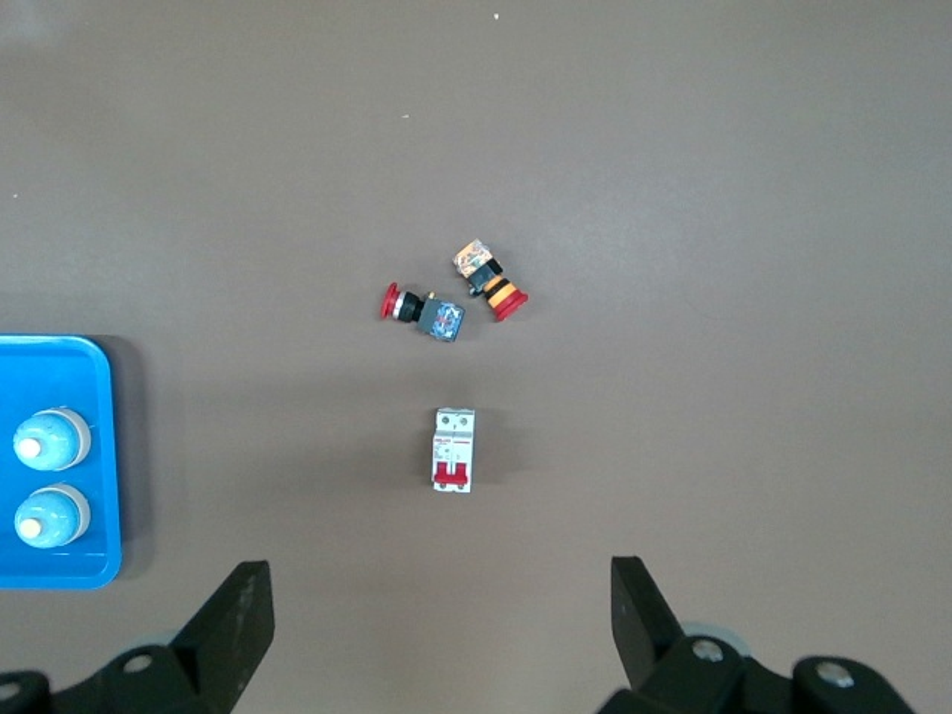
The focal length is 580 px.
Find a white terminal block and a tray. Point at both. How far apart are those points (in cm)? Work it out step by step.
White terminal block: pixel (454, 423), depth ≈ 54.8 cm
Tray: pixel (48, 371), depth ≈ 59.2 cm
Gap in the image plane ≈ 42.7 cm
Depth gap = 59.2 - 54.8 = 4.4 cm
Straight-line distance = √(gap in the image plane² + depth gap²) = √(42.7² + 4.4²) = 42.9 cm
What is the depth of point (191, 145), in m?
0.568
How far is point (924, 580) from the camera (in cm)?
59.5
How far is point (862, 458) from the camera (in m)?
0.584
